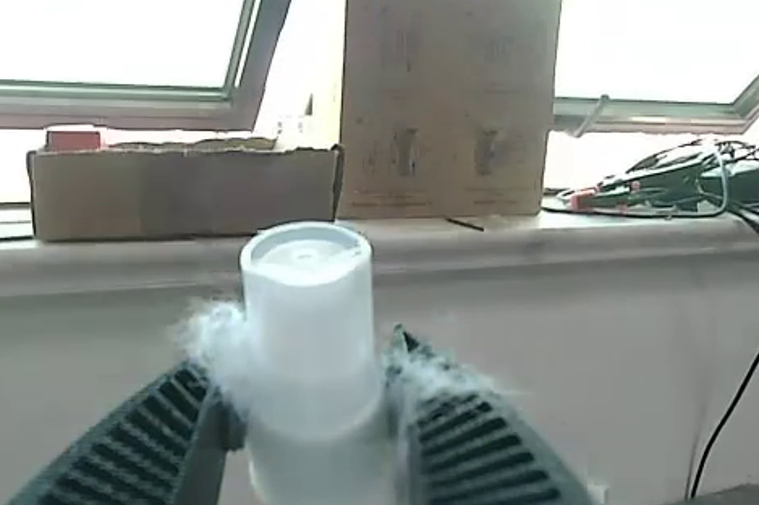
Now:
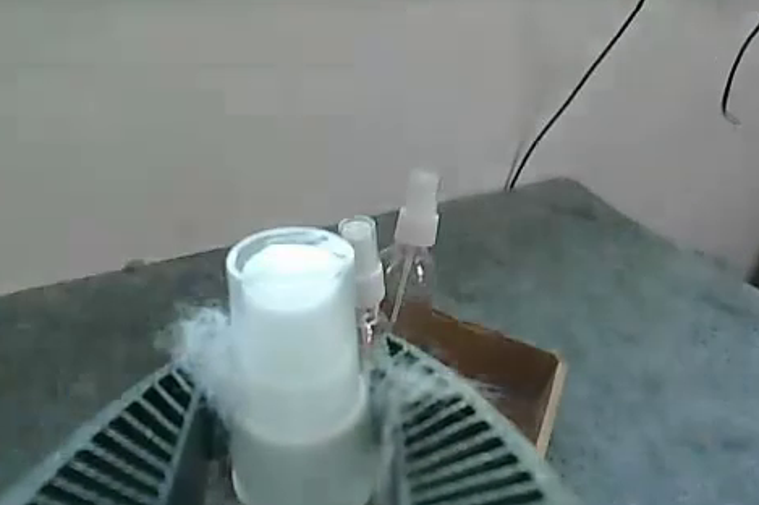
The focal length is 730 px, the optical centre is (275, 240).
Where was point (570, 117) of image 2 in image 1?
[744, 415]
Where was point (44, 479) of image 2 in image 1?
on the gripper
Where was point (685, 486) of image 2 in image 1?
out of view
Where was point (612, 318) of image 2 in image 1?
out of view
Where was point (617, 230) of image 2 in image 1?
out of view
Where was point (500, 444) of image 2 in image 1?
on the gripper
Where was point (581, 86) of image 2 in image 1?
[749, 382]
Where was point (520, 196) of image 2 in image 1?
out of view
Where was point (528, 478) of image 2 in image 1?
on the gripper
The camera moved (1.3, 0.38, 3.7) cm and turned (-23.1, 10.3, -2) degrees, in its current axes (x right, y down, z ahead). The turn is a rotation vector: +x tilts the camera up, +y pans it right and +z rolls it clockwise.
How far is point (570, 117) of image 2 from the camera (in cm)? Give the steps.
Same point in image 1: (744, 415)
Lens distortion: small
With the camera's turn undone = (744, 415) rotated by (23.1, -10.3, 2) degrees = (569, 126)
Disparity in y = 126 - 117 = 9 px, too small to triangulate
Depth ≈ 95.3 cm
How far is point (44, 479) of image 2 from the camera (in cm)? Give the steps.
Same point in image 1: it moves with the camera, so can't triangulate
Depth ≈ 9.6 cm
